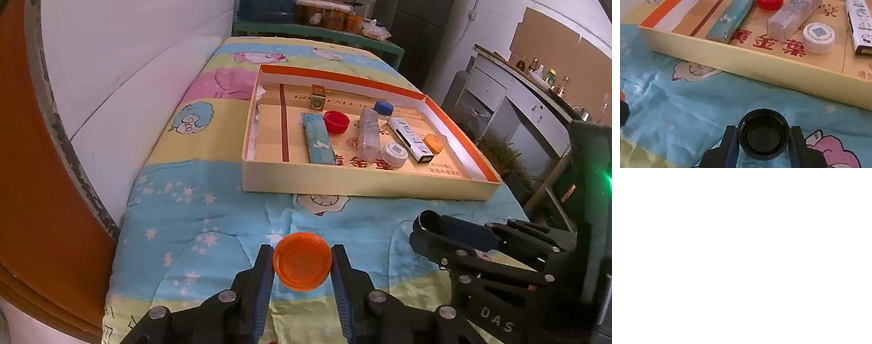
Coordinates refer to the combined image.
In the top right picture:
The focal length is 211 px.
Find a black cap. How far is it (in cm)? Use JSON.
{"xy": [764, 137], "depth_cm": 11.9}
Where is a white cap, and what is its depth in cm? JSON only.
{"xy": [818, 37], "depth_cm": 17.5}
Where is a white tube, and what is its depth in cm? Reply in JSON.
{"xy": [863, 26], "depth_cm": 18.4}
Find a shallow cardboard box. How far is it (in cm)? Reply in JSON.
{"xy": [803, 83], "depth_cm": 14.6}
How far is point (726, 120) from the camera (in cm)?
14.5
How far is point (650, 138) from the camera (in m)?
0.14
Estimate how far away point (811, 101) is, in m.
0.15
